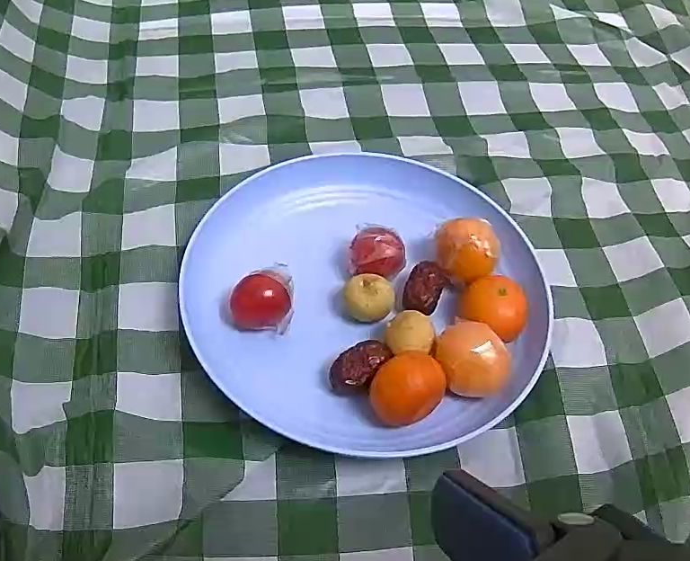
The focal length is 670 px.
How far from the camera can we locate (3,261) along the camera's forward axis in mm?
338

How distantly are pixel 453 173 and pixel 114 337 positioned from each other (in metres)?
0.24

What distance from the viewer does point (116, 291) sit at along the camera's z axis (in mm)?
355

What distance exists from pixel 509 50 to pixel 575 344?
0.954ft

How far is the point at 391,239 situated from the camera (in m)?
0.36

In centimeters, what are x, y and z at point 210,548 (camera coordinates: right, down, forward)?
(-5.7, 12.0, 27.7)

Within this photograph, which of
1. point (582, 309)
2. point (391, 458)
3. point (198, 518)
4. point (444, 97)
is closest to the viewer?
point (198, 518)

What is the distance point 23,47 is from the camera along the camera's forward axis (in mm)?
436

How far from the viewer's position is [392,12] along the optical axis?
21.83 inches

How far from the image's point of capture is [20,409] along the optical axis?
0.30 m

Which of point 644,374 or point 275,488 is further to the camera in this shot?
point 644,374

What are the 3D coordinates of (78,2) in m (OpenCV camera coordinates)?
(-0.222, -0.247, 0.515)

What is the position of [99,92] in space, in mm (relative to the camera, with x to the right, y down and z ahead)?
(-178, -142, 459)

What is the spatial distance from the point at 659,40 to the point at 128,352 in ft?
1.81

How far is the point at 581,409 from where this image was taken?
329mm

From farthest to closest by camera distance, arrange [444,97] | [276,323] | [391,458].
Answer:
[444,97] > [276,323] > [391,458]

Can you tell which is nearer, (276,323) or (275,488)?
(275,488)

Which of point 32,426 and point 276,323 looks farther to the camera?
point 276,323

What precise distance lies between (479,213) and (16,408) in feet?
0.92

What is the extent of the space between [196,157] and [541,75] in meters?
0.29

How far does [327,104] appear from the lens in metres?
0.47

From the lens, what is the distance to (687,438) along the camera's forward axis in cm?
30.2

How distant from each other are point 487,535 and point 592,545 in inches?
1.14
